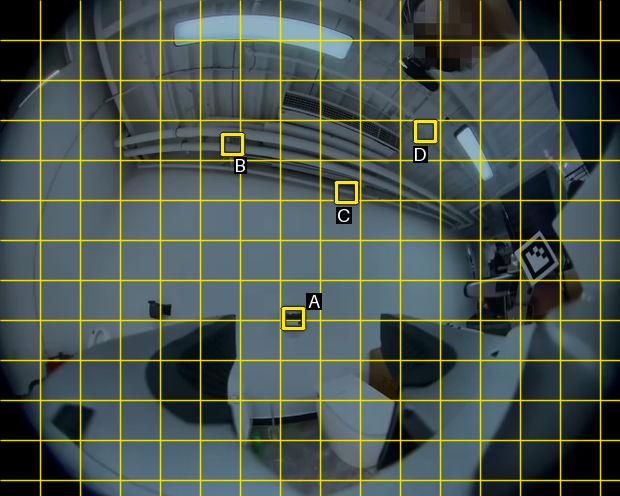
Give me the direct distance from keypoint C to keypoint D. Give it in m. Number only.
1.17
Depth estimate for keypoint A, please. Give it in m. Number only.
1.12
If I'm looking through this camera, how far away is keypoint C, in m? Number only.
1.62
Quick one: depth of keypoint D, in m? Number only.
1.08
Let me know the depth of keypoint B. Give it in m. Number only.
1.06
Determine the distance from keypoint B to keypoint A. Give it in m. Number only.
1.62
